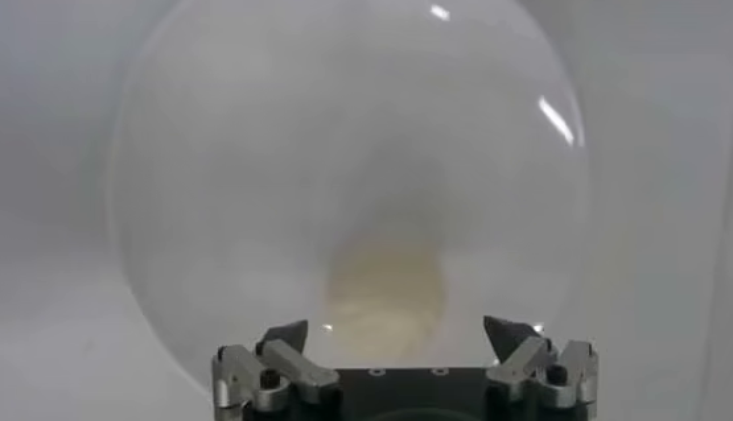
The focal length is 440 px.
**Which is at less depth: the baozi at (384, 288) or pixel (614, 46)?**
the baozi at (384, 288)

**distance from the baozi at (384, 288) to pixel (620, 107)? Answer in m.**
Approximately 0.241 m.

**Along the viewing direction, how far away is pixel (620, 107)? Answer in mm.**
I'd say 347 mm.

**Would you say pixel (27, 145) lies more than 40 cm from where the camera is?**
no

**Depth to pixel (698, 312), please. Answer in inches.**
That's 15.4 in.

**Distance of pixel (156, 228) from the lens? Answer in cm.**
Approximately 25.4 cm.

